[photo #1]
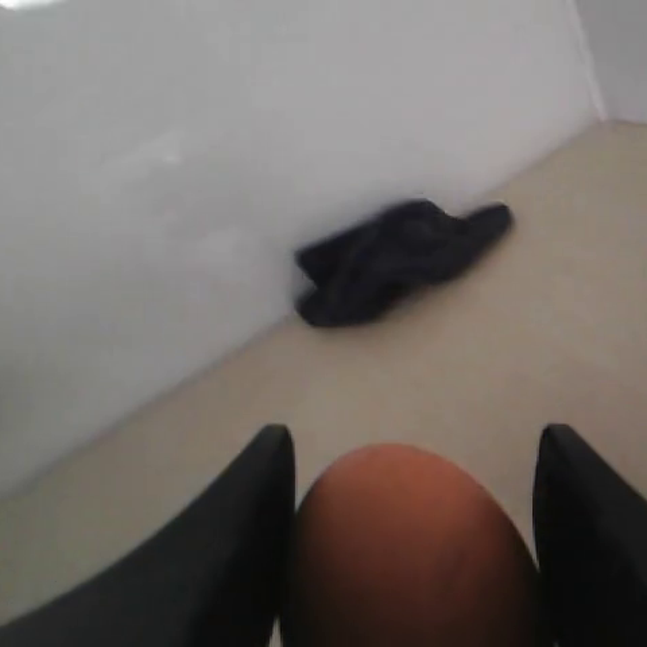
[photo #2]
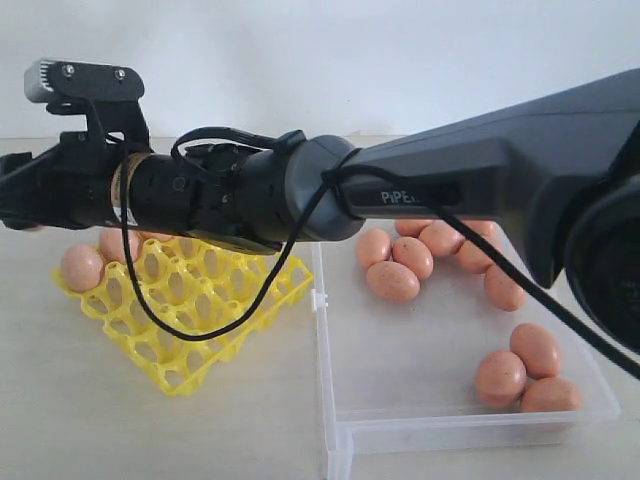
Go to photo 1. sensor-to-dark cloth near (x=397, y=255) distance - 58 centimeters.
